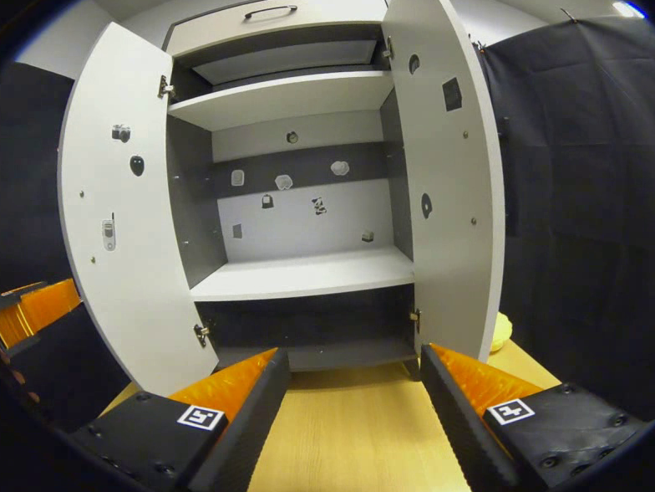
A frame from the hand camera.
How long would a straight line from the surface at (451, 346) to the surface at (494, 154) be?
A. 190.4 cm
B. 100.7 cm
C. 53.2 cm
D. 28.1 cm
D.
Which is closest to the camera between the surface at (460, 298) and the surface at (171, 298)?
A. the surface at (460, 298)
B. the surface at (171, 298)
A.
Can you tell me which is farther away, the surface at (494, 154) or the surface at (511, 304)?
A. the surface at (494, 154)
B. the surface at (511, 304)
B.
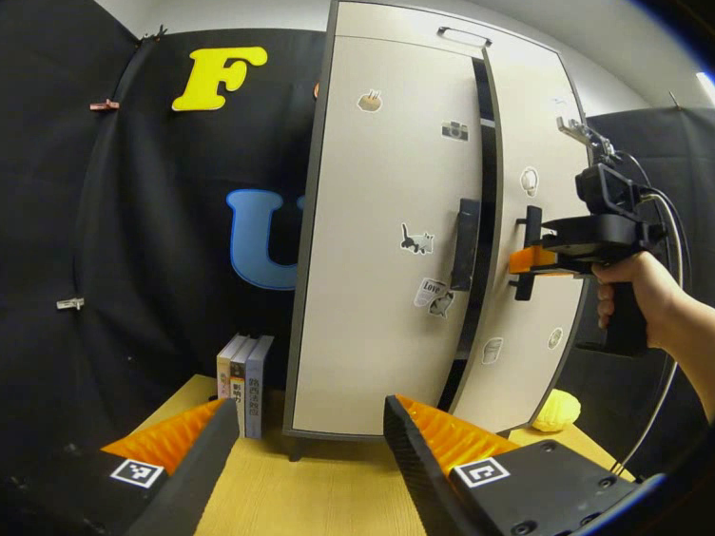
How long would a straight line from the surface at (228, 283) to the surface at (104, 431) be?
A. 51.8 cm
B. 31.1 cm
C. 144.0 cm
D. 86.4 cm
D.
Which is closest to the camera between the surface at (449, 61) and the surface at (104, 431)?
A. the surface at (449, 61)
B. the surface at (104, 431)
A.
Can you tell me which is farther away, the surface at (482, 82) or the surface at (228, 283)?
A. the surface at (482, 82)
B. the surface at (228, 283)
B.
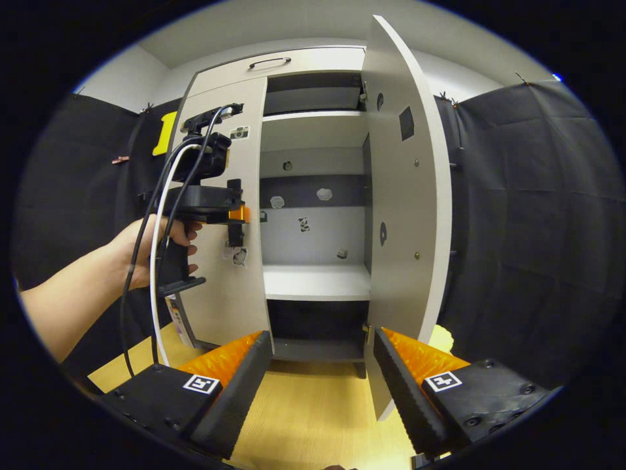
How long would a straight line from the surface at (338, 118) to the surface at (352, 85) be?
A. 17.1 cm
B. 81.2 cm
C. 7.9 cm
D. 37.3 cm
A.
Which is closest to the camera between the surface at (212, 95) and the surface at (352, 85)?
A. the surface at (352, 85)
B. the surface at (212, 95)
B.
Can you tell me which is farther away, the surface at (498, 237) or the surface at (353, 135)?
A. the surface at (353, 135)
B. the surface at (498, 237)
B.
